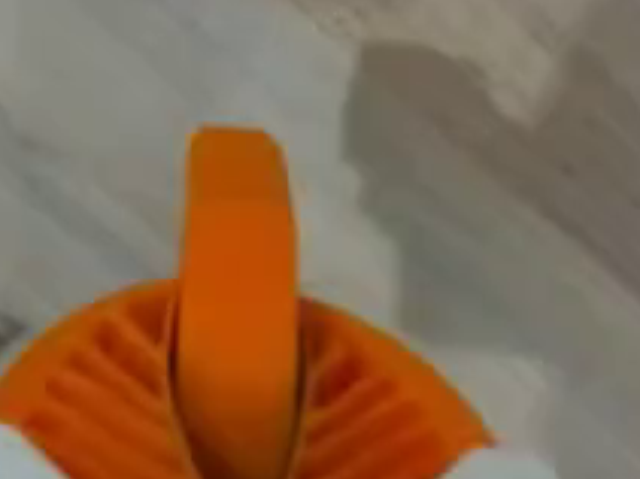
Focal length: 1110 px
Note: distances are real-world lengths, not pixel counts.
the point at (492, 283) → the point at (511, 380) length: 3 centimeters
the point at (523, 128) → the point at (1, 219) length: 18 centimeters
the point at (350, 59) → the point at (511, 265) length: 8 centimeters
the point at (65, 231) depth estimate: 38 centimeters
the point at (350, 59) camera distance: 35 centimeters
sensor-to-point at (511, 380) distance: 37 centimeters
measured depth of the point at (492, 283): 36 centimeters
